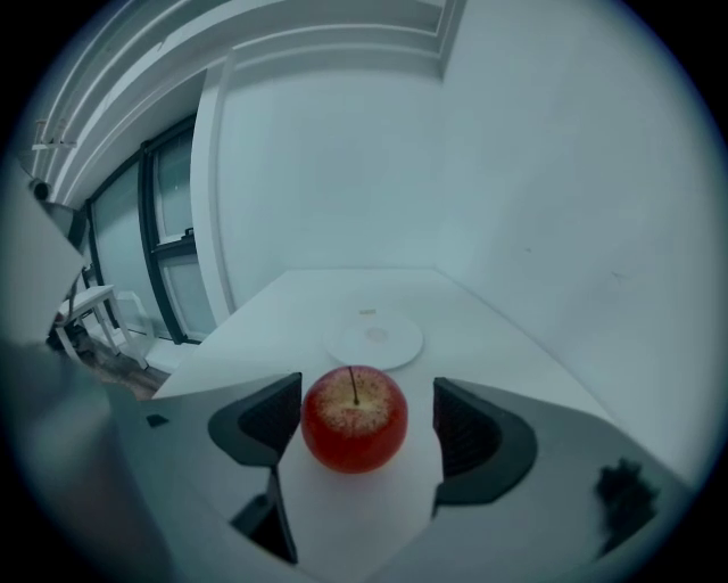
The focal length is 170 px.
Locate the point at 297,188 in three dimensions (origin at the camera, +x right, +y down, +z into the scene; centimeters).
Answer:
(-24.9, -37.3, 54.9)

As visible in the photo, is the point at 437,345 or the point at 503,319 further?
the point at 503,319

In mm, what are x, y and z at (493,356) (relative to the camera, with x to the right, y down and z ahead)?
(203, 106, 227)

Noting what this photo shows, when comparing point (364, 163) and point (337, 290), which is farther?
point (364, 163)

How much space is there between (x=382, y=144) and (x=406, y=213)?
27.0cm

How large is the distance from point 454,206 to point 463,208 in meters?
0.056

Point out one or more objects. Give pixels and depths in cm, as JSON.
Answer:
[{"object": "small white plate", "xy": [373, 338], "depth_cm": 26.9}, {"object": "red apple", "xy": [354, 418], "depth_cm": 5.9}]

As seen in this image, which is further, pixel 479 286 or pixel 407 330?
pixel 479 286

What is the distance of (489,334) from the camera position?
0.280 meters

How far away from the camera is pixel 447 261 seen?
577 mm

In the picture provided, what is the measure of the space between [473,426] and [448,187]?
684mm

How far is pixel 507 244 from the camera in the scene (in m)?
0.307

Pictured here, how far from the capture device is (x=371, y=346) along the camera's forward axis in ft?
0.831

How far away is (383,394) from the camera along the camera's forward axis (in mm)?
70

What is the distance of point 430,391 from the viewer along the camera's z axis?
18.6cm

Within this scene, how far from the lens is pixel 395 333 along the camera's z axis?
0.930 feet

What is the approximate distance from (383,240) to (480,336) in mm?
471

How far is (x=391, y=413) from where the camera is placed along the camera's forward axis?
65 mm
